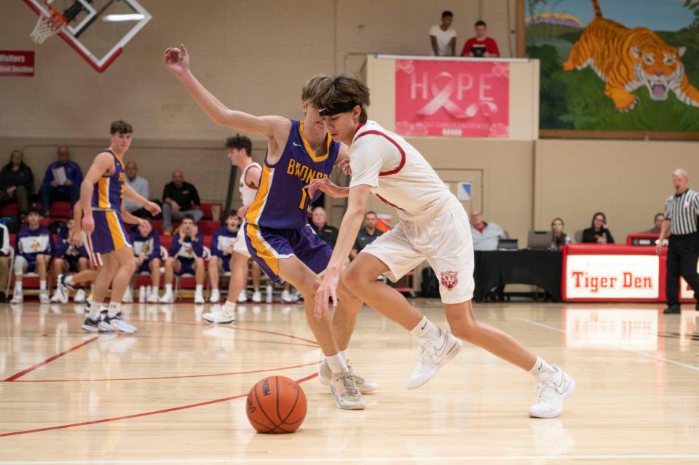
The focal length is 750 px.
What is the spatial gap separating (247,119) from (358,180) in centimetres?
90

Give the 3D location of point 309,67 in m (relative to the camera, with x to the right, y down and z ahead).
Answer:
(-0.85, -3.55, 16.11)

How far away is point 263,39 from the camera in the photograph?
16031 millimetres

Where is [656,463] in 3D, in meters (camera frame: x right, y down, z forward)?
(1.16, 0.87, 2.83)

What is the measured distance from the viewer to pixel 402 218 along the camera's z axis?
3914 mm

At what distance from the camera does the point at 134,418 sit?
355cm

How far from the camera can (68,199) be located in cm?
1464

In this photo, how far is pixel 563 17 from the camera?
15.6 meters

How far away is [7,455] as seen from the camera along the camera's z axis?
284cm

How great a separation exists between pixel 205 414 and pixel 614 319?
7104mm

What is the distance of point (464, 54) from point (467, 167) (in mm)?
2237

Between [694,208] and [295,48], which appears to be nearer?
[694,208]

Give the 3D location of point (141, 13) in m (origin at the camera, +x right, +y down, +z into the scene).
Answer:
(-3.92, -4.13, 14.16)

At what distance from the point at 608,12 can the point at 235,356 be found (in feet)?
42.9

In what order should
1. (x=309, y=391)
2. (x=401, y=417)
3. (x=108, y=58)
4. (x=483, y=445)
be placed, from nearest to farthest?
(x=483, y=445) → (x=401, y=417) → (x=309, y=391) → (x=108, y=58)

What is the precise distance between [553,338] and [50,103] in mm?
12423

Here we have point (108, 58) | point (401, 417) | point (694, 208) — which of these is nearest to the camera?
point (401, 417)

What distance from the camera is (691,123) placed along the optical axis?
622 inches

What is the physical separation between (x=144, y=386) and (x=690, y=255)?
822 cm

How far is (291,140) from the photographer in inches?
160

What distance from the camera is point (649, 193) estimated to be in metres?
15.1

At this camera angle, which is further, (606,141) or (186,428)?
(606,141)
